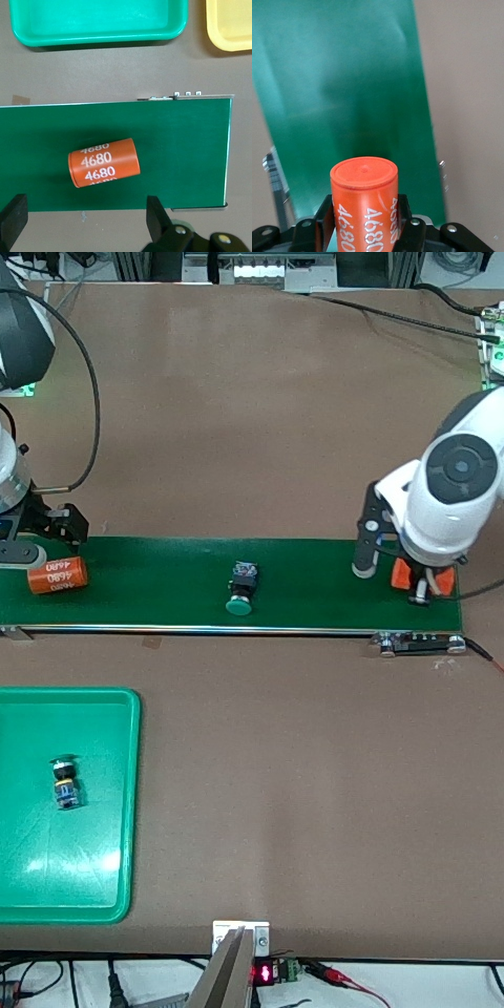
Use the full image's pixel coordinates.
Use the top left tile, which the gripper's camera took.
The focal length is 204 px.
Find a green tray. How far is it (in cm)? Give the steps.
Location: (98, 31)
Endpoints: (11, 23), (186, 23)
Span in pixels = 186 - 11 = 175 px
Actual span ≈ 25.2 cm
Depth = focal length * actual span / span in pixels = 204 * 25.2 / 175 = 29.4 cm
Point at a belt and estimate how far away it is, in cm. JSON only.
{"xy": [185, 152], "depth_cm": 27.0}
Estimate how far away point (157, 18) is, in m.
0.31
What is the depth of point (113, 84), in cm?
32.5
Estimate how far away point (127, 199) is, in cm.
27.9
